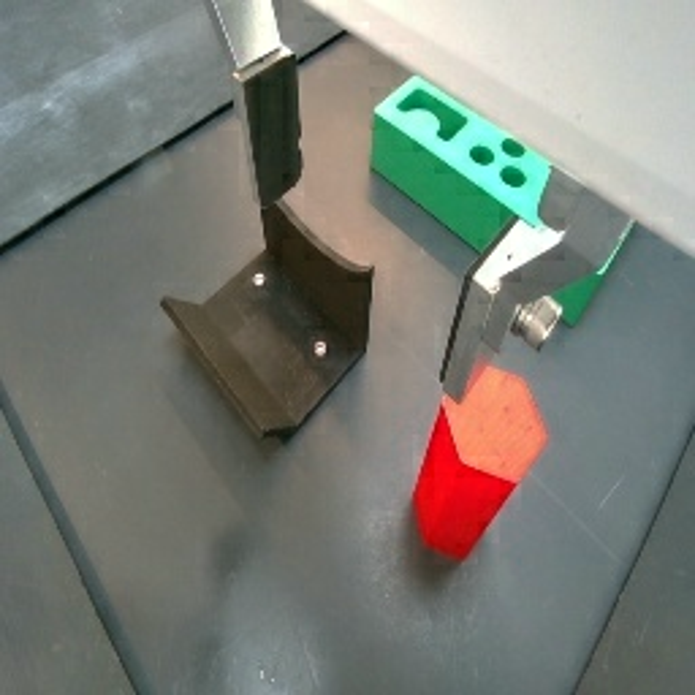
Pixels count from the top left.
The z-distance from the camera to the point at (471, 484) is 8 in.
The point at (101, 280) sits 15 in from the camera.
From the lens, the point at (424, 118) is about 16 in away.
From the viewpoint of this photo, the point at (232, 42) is 5 in away.
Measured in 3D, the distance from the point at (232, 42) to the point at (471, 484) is 7 in.
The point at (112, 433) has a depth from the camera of 12 in.
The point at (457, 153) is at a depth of 15 in.
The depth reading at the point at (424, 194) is 16 in.
